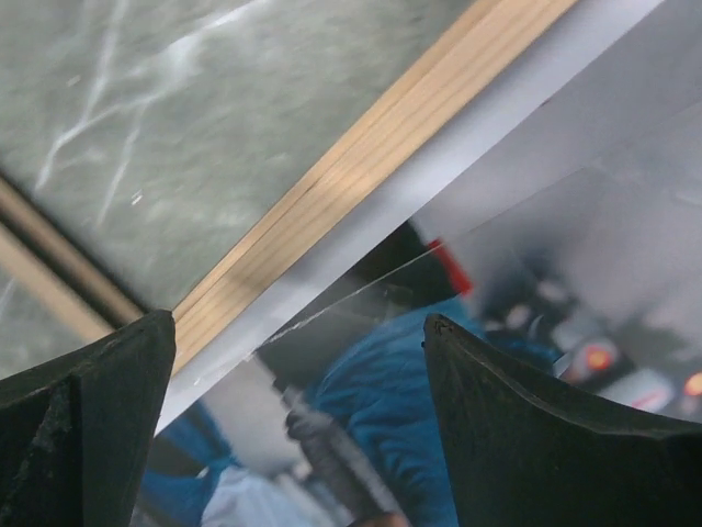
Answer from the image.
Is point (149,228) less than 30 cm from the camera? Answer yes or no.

yes

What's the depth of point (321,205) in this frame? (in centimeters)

about 16.0 cm

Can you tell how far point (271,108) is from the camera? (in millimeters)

about 168 mm

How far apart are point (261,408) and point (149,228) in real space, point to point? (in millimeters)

about 93 mm

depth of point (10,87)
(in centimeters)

about 18.0 cm

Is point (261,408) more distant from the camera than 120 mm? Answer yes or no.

yes

